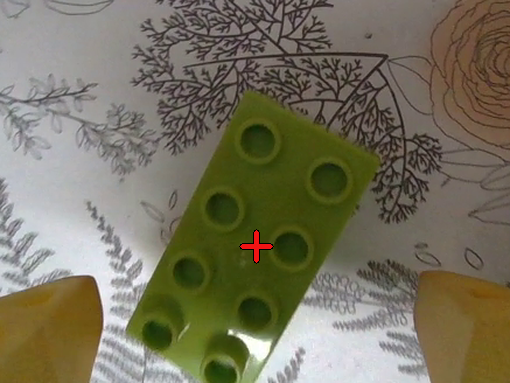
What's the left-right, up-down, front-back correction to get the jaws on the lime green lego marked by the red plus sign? It's 0.1 cm to the left, 0.7 cm up and 0.7 cm forward.
